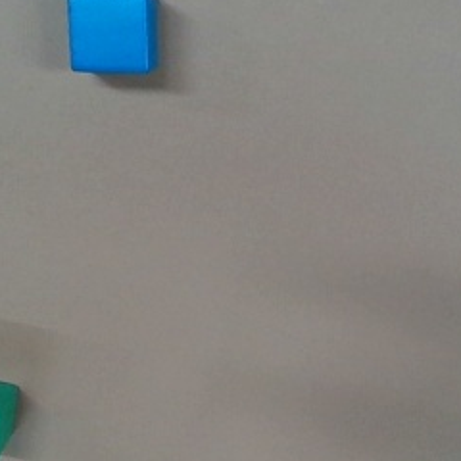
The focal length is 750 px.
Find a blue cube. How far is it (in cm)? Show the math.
Position in the image: (112, 31)
Opposite edges: (68, 32), (160, 32)
Span in pixels = 160 - 68 = 92 px
Physical span: about 5.8 cm
Distance = focal length * physical span / span in pixels = 750 * 5.8 / 92 = 47.3 cm
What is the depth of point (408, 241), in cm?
55.4
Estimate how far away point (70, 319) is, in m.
0.576
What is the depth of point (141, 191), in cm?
54.2
